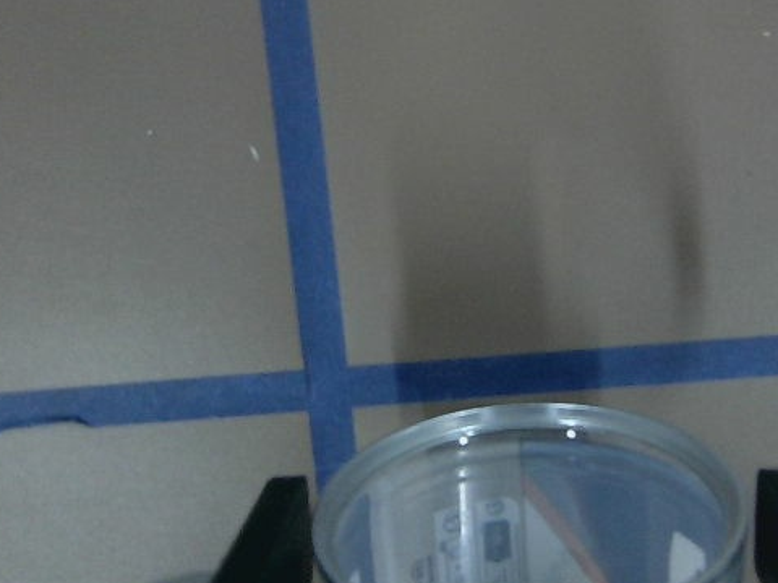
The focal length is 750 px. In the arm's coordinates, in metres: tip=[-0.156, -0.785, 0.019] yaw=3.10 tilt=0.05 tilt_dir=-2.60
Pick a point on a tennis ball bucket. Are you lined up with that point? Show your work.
Tennis ball bucket: at (503, 506)
Spot straight below the gripper: (525, 481)
Error right in the picture ≈ -0.005 m
Error up in the picture ≈ -0.004 m
Picture right, in the arm's axes = (cos(yaw), sin(yaw)) = (cos(3.10), sin(3.10)) = (-0.999, 0.042)
Picture up, in the arm's axes = (-sin(yaw), cos(yaw)) = (-0.042, -0.999)
Move = error right · picture right + error up · picture up = -0.005 · (-0.999, 0.042) + (-0.004) · (-0.042, -0.999) = (0.005, 0.004) m
Goal = tip + move = (-0.156, -0.785) + (0.005, 0.004) = (-0.151, -0.781) m
Distance to move = √(0.005² + 0.004²) = 0.006 m
Lined up (within 0.02 m)? 0.006 < 0.02, so yes
